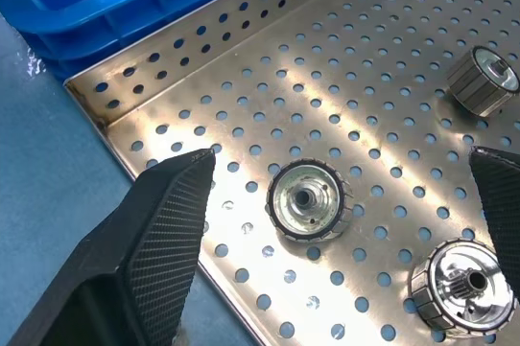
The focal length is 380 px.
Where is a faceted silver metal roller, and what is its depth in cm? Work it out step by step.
Pixel: (482, 80)
Edge pixels: (461, 57), (502, 103)
Size in the image = √((502 - 461)² + (103 - 57)²) = 62 px
Physical size ≈ 3.6 cm
Distance = focal length · physical size / size in the image = 380 · 3.6 / 62 = 22.1 cm
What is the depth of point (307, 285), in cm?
18.5
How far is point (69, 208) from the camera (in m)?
0.199
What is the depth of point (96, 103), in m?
0.207
